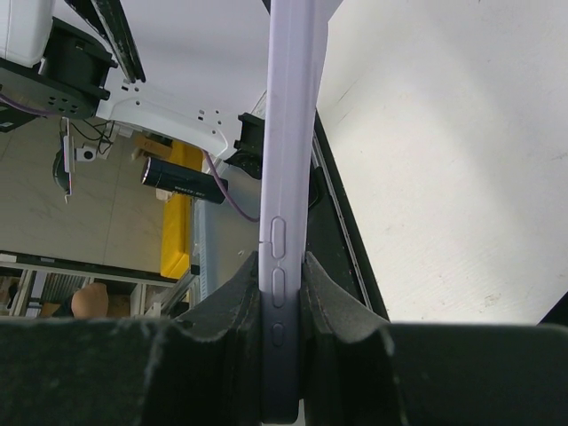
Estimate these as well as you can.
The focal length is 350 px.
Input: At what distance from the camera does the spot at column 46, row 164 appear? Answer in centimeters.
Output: 250.7
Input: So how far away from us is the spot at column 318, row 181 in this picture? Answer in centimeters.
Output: 57.6
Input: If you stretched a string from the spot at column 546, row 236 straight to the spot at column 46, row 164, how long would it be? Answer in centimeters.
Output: 299.4
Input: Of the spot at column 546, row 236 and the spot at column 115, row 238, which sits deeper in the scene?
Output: spot at column 115, row 238
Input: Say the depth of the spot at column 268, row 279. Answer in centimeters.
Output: 9.2
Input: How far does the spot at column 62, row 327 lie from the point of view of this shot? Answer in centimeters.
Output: 3.4
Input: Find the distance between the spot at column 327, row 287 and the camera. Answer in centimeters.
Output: 9.9
